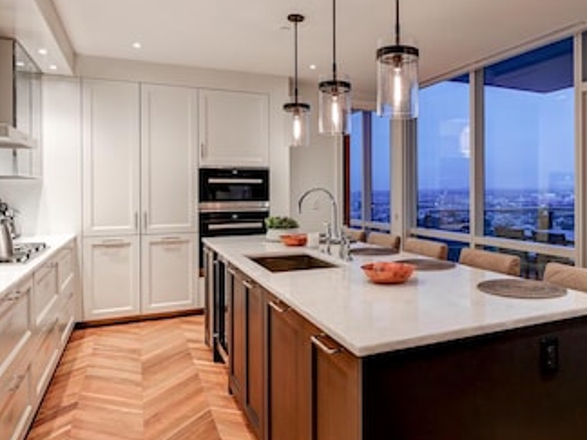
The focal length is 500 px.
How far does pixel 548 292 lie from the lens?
187 centimetres

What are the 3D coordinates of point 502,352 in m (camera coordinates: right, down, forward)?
(0.67, 0.42, 1.54)

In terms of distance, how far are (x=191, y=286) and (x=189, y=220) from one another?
0.71m

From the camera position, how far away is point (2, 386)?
2.43m

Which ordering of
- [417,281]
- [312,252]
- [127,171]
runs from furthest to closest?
[127,171]
[312,252]
[417,281]

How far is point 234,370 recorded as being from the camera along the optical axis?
3172 mm

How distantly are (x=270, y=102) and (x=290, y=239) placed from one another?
249cm

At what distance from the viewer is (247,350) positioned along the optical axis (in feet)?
9.19

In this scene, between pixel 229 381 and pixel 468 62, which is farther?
pixel 468 62

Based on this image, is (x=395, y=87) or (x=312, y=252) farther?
(x=312, y=252)

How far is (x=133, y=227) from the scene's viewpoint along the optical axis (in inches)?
214

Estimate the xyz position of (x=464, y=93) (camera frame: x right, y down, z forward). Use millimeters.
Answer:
(1937, -1432, 5331)

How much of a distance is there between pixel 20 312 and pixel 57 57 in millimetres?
2516

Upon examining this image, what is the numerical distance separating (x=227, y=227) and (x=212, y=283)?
64.9 inches

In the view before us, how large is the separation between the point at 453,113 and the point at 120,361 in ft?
13.6

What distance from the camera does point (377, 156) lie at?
270 inches

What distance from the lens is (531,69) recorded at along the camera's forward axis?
4335 mm

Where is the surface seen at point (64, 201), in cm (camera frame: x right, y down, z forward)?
(-212, -20, 520)

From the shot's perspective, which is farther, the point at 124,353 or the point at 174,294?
the point at 174,294

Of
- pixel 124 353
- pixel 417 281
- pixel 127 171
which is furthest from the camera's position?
pixel 127 171

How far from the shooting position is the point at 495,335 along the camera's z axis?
1.54 meters

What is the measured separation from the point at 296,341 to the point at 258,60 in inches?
152

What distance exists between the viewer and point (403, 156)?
6.21 meters
